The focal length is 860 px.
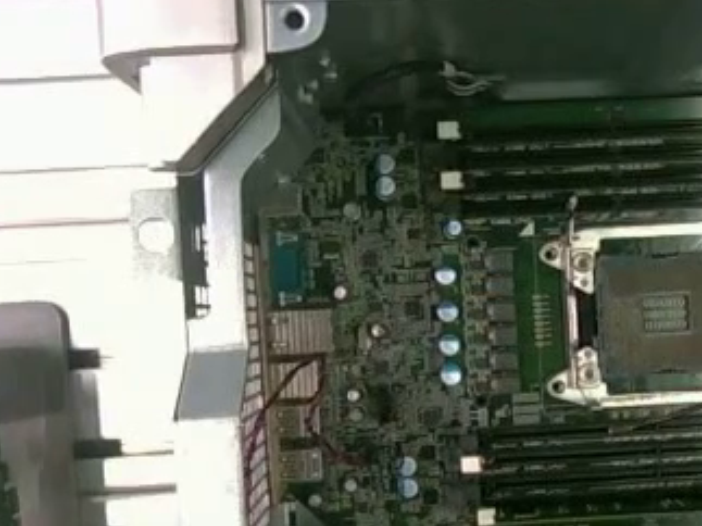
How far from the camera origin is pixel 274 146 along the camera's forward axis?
0.239m

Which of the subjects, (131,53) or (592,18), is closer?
(131,53)

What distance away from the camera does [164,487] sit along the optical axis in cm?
38.1

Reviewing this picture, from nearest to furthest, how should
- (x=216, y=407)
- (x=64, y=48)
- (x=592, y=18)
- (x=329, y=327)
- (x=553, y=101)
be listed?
(x=216, y=407) < (x=592, y=18) < (x=329, y=327) < (x=553, y=101) < (x=64, y=48)

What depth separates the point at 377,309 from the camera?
0.358 meters

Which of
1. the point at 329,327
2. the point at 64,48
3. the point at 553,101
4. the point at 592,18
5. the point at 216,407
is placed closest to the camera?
the point at 216,407

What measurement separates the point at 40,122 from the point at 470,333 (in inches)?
8.21

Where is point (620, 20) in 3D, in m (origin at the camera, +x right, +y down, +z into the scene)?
(0.077, -0.069, 0.245)

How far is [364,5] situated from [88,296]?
21.9 centimetres

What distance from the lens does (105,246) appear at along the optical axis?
0.390m

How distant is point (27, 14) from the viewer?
399mm

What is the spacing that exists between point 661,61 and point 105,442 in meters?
0.278

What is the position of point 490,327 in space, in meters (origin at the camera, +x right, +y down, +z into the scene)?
(0.058, 0.027, 0.352)

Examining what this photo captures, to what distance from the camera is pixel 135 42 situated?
0.721 ft

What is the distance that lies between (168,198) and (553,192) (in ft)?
0.588

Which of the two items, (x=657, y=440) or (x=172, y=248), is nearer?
(x=172, y=248)

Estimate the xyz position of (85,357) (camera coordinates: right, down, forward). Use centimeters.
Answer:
(-11.5, 4.2, 38.8)

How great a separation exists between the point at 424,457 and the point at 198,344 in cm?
15.4

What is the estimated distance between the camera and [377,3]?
0.222 metres

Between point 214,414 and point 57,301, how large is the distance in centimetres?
20.4

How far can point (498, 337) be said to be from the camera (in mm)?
351

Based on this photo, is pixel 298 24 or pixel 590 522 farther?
pixel 590 522

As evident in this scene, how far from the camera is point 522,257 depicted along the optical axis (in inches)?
13.92
